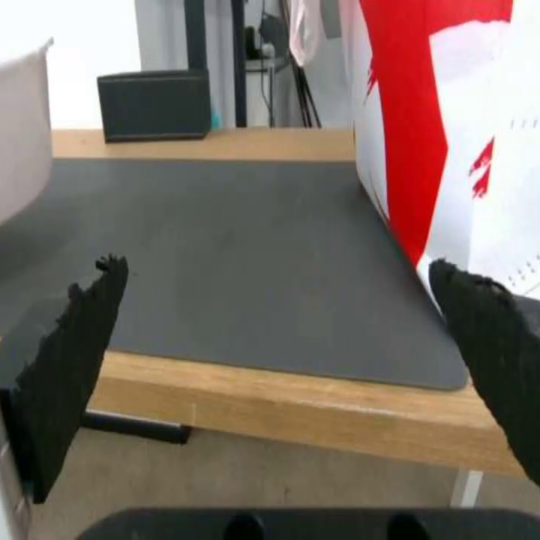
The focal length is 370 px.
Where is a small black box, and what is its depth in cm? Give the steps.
Pixel: (148, 106)
Endpoints: (101, 108), (210, 103)
Size in pixels = sqrt((210 - 101)**2 + (108 - 103)**2) = 109 px
Physical size ~ 21.2 cm
Distance = focal length * physical size / size in pixels = 370 * 21.2 / 109 = 72.0 cm
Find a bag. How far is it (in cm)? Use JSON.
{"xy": [478, 98], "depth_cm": 18.3}
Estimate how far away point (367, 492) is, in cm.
110.8
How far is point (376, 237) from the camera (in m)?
0.331
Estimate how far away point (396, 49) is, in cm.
21.2
